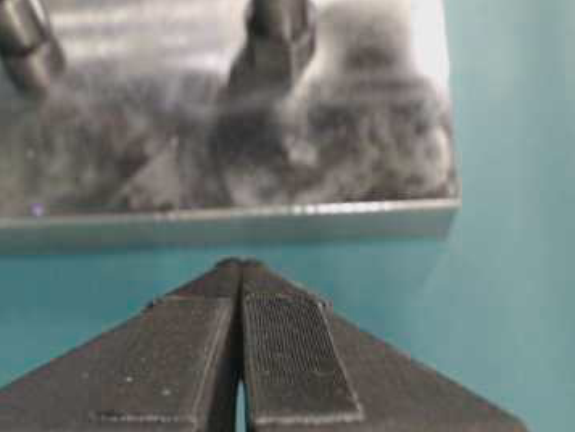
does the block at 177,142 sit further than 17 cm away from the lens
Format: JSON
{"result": true}

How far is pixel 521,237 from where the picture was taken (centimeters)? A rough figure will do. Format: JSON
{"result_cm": 28}

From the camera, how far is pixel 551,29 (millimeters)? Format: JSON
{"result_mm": 306}

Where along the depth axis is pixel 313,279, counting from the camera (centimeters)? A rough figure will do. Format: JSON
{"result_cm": 28}

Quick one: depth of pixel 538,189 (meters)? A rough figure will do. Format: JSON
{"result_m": 0.29}

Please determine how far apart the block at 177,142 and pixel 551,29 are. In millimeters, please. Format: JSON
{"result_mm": 118}

